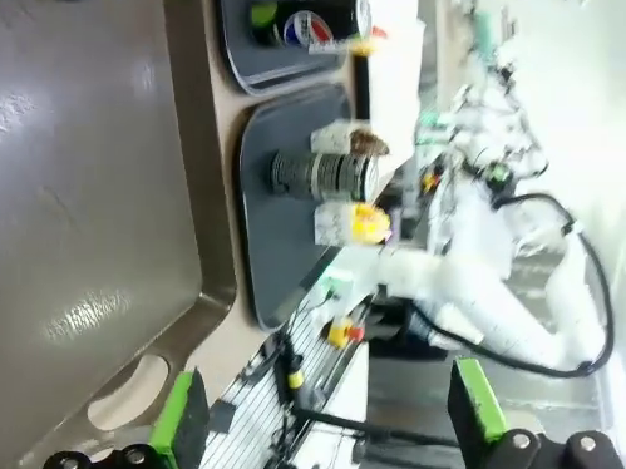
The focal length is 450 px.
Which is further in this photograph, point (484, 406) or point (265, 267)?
point (265, 267)

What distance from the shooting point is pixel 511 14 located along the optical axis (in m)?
3.953

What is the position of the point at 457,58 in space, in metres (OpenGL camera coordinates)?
(1.379, 1.655, -3.940)

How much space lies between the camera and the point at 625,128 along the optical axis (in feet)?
13.103

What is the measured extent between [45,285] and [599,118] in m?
5.158

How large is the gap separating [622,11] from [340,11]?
5056 mm

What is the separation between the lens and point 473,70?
393.0 cm

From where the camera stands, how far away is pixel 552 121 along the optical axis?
4257 millimetres

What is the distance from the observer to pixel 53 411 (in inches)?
10.71

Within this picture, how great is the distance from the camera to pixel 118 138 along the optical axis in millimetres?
322

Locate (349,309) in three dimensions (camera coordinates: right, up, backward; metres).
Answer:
(0.100, -0.202, -1.223)

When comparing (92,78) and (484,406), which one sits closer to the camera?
(484,406)

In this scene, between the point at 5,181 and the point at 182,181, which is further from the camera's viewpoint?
the point at 182,181

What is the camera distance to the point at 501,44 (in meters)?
4.108

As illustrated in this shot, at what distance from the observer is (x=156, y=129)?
36.2 cm

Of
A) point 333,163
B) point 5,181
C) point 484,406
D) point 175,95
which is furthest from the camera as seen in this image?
point 333,163

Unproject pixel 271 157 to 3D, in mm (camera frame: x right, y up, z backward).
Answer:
(-46, 86, -500)

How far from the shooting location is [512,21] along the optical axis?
3.982 metres

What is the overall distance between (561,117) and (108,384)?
4980 mm

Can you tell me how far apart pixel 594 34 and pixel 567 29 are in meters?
0.311

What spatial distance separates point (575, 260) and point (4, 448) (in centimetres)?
138.4

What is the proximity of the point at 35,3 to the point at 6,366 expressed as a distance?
23.1 centimetres

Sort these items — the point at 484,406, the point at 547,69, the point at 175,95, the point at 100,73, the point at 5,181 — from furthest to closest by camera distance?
the point at 547,69 > the point at 175,95 > the point at 100,73 > the point at 5,181 > the point at 484,406
